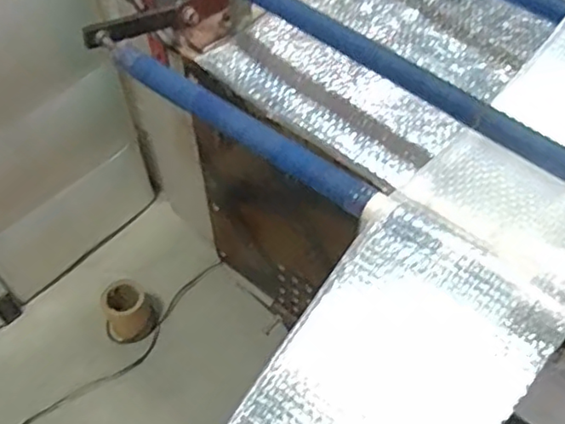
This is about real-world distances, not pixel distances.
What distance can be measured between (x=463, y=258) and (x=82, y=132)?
107.6 cm

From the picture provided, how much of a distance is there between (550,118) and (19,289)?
129.8 centimetres

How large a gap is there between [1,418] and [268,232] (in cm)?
75.2

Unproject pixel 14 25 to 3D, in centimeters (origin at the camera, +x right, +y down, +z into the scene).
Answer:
(-48.2, -33.2, 115.2)

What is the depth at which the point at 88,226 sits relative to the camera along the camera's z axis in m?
1.61

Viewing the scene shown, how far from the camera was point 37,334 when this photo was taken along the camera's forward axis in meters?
1.49

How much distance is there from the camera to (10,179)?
1345mm

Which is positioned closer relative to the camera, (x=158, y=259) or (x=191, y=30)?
(x=191, y=30)

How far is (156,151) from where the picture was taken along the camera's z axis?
165.5 cm

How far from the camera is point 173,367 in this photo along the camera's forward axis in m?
1.46

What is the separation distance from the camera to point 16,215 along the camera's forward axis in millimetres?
1418

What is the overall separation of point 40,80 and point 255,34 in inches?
20.58

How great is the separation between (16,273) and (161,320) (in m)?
0.37

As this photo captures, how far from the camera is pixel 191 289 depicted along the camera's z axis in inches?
61.16

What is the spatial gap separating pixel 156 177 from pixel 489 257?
1259 millimetres

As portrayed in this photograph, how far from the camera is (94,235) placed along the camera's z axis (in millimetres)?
1639

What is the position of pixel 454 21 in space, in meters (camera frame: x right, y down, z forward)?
(0.289, -0.310, 1.005)

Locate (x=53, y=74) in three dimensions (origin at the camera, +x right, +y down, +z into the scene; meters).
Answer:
(-0.453, -0.267, 1.252)

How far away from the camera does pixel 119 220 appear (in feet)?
5.51
